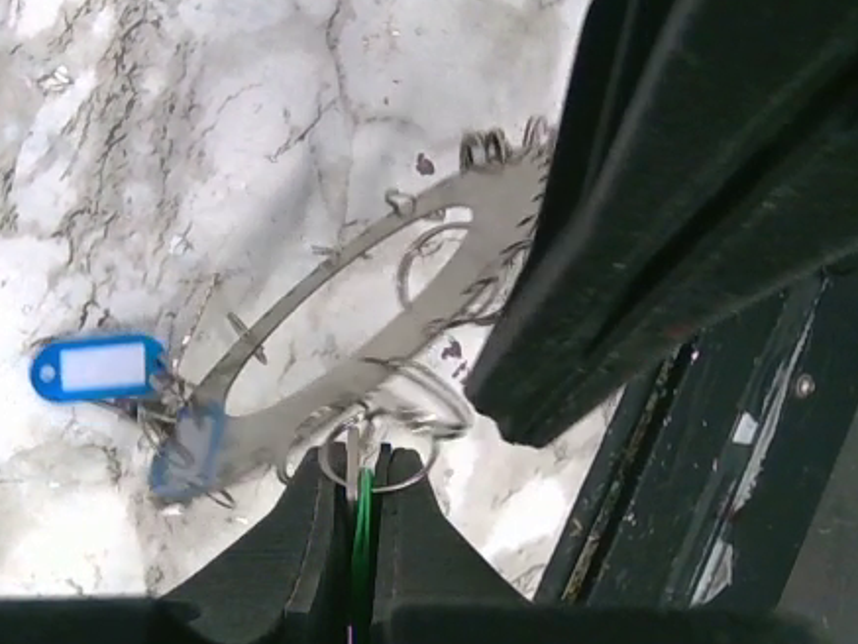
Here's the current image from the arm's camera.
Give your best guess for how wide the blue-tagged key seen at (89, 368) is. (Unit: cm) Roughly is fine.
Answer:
Roughly 2 cm
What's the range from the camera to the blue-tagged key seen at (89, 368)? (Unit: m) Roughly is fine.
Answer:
Roughly 0.27 m
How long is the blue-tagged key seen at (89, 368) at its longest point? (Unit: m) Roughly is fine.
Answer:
Roughly 0.05 m
